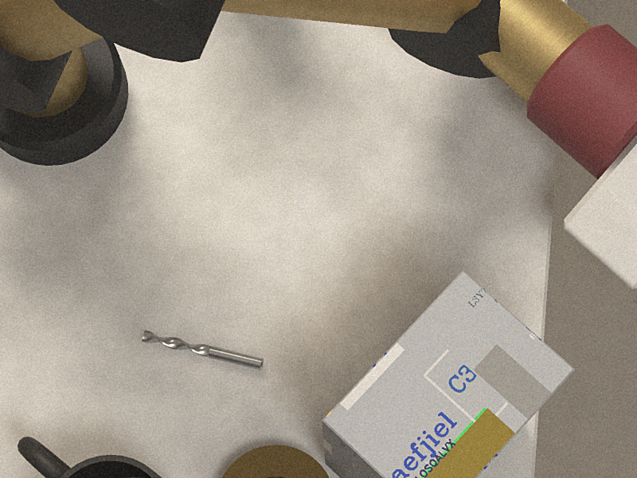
[INFO] the surface at (x=172, y=18) z distance from camera: 53.8 centimeters
[INFO] the surface at (x=396, y=313) to the surface at (x=268, y=193) straight line: 10.3 centimeters
[INFO] the surface at (x=268, y=193) or the box located at (x=444, y=393) farther away: the surface at (x=268, y=193)
